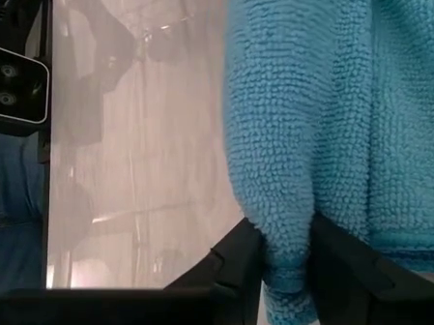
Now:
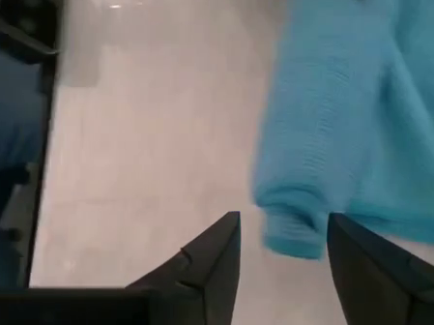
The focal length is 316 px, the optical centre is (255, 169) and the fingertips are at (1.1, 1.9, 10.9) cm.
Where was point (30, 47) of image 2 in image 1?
[12, 122]
